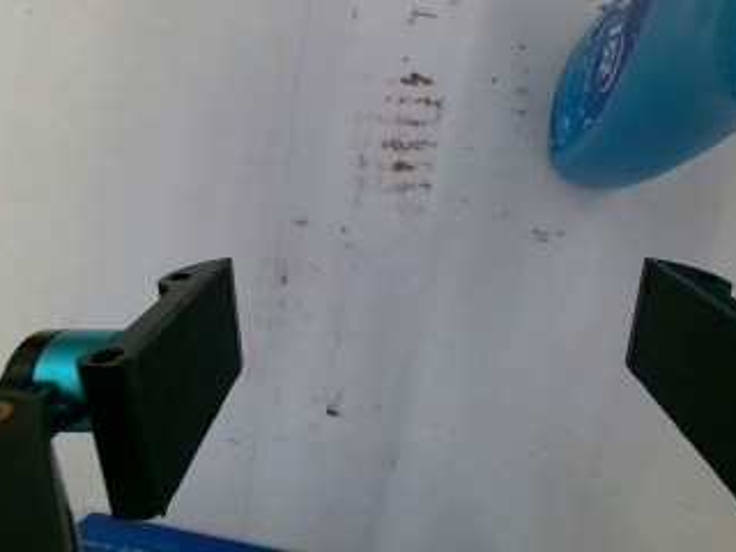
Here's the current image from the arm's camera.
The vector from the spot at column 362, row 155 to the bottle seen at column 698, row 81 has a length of 16.2 centimetres.
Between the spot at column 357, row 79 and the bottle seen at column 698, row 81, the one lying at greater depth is the spot at column 357, row 79.
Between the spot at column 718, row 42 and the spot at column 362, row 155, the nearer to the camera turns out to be the spot at column 718, row 42.
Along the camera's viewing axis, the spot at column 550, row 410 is 25.9 centimetres out.
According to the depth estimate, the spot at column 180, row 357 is 8.3 centimetres from the camera.
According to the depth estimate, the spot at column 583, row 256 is 25.3 centimetres from the camera.
